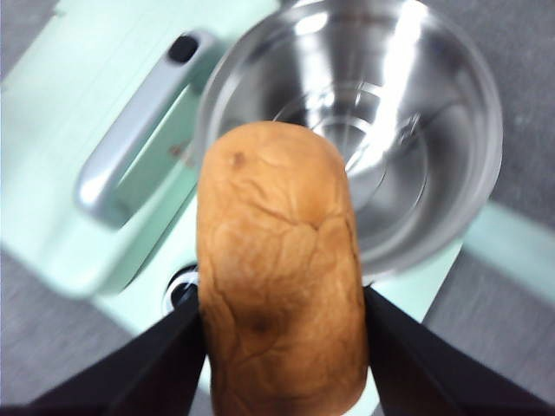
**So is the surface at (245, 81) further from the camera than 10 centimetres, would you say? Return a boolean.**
true

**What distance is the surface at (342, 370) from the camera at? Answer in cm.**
Depth: 9.4 centimetres.

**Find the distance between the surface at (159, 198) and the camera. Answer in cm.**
Approximately 26.7 centimetres.

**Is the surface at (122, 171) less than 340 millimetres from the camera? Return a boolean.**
true

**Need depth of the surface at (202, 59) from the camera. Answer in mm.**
Roughly 244 millimetres from the viewpoint.

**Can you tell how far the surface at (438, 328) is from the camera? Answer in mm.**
Its depth is about 303 millimetres.

